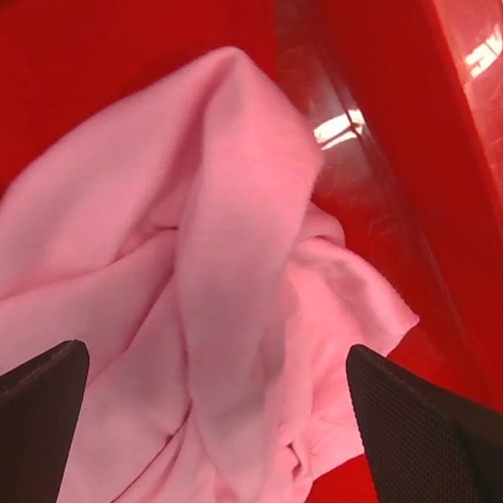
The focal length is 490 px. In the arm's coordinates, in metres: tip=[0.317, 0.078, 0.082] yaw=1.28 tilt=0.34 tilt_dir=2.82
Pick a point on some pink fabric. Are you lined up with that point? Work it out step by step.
Pink fabric: at (162, 239)
Going straight down, the gripper lands at: (213, 325)
Error right in the picture ~ -0.018 m
Error up in the picture ~ 0.022 m
Picture right, in the arm's axes = (cos(yaw), sin(yaw)) = (cos(1.28), sin(1.28)) = (0.287, 0.958)
Picture up, in the arm's axes = (-sin(yaw), cos(yaw)) = (-0.958, 0.287)
Move = error right * picture right + error up * picture up = -0.018 * (0.287, 0.958) + 0.022 * (-0.958, 0.287) = (-0.026, -0.011) m
Target = tip + move = (0.317, 0.078) + (-0.026, -0.011) = (0.291, 0.067) m
Distance to move = sqrt((-0.026)**2 + (-0.011)**2) = 0.028 m
Lined up (within 0.02 m)? 0.028 >= 0.02, so no
